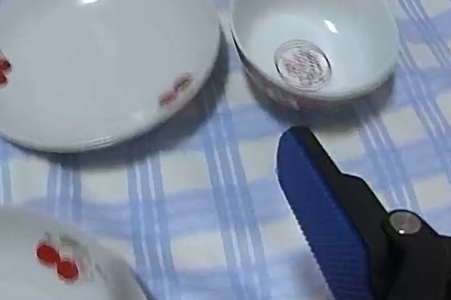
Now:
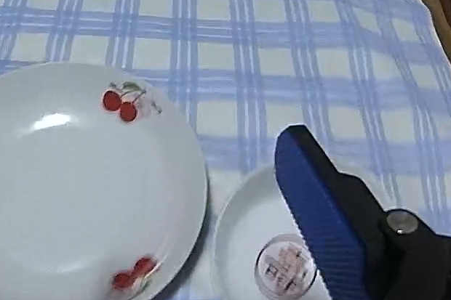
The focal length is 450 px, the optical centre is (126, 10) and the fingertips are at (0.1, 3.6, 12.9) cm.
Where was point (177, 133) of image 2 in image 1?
out of view
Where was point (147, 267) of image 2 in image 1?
[185, 85]
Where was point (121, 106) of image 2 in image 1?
out of view
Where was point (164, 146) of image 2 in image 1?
[176, 2]
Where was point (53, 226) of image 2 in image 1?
[95, 79]
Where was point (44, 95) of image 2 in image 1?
out of view
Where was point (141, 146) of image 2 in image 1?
[156, 6]
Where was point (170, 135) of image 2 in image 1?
out of view
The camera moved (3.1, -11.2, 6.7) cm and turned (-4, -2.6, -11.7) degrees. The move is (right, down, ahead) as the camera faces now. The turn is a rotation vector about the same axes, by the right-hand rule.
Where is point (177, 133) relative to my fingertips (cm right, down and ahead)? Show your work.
Match in image 1: out of view, so can't triangulate
Depth by eye ≈ 27.7 cm
Right of the camera ≈ 3.2 cm
Down from the camera ≈ 7.8 cm
Offset = (right, down, depth) − fingertips = (3.2, 7.8, 27.7) − (0.1, 3.6, 12.9) = (3.1, 4.2, 14.8) cm
Between the fingers? no
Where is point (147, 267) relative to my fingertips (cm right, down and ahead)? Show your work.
Match in image 1: (185, 85)
Lens distortion: too large to triangulate
Depth by eye ≈ 22.5 cm
Right of the camera ≈ 1.2 cm
Down from the camera ≈ 14.6 cm
Offset = (right, down, depth) − fingertips = (1.2, 14.6, 22.5) − (0.1, 3.6, 12.9) = (1.1, 11.0, 9.6) cm
Between the fingers? no
